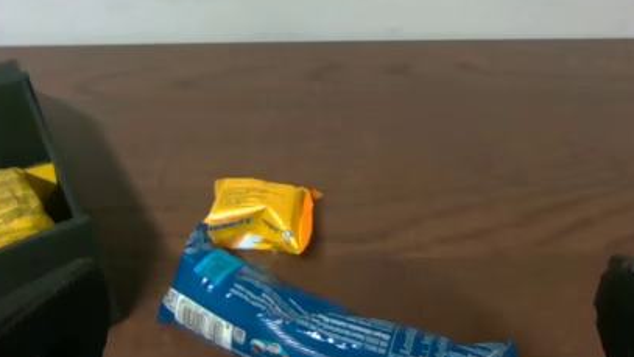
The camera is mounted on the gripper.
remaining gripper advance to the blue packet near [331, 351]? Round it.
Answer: ~9 cm
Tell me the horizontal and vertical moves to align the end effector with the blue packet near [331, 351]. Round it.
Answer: left: 1 cm, then down: 12 cm
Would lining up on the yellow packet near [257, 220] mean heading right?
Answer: no
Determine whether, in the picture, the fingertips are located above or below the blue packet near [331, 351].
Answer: above
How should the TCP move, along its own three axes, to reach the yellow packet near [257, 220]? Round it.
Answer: left: 6 cm, then down: 12 cm, then forward: 18 cm
